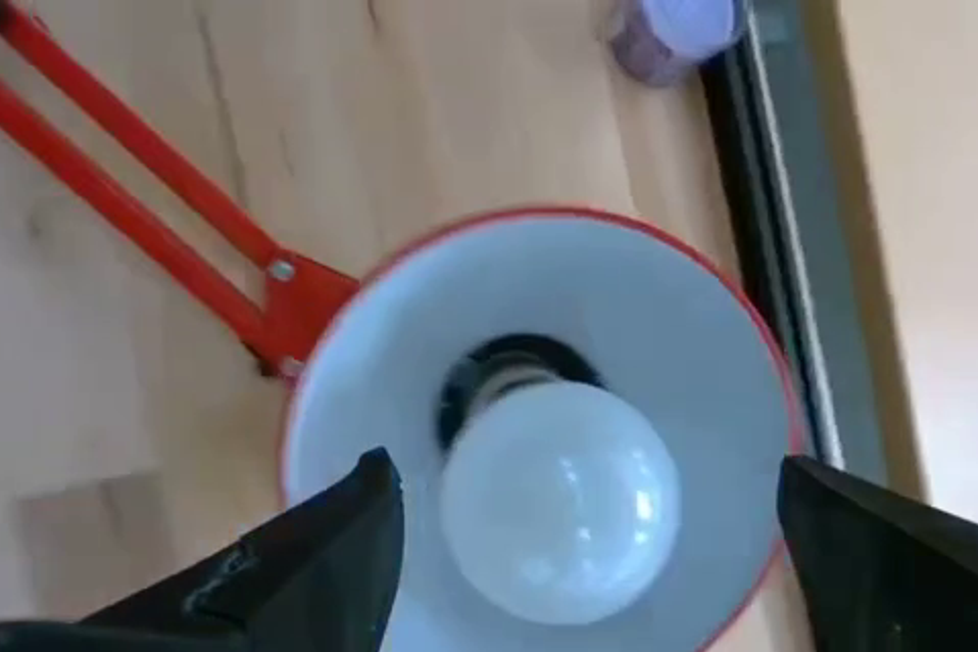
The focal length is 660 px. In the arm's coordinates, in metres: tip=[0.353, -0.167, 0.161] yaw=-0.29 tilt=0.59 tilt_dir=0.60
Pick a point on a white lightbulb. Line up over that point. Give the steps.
White lightbulb: pixel (560, 507)
Spot straight below the gripper: (497, 469)
Offset right in the image: about 0.013 m
Offset up in the image: about -0.009 m
Image right, in the arm's axes = (cos(yaw), sin(yaw)) = (cos(-0.29), sin(-0.29)) = (0.958, -0.286)
Image up, in the arm's axes = (-sin(yaw), cos(yaw)) = (0.286, 0.958)
Move = offset right * image right + offset up * image up = 0.013 * (0.958, -0.286) + (-0.009) * (0.286, 0.958) = (0.010, -0.012) m
New position = tip + move = (0.353, -0.167) + (0.010, -0.012) = (0.363, -0.179) m
Length of the move = sqrt(0.010^2 + (-0.012)^2) = 0.016 m
Lined up to begin with (within 0.02 m)? 0.016 < 0.02, so yes
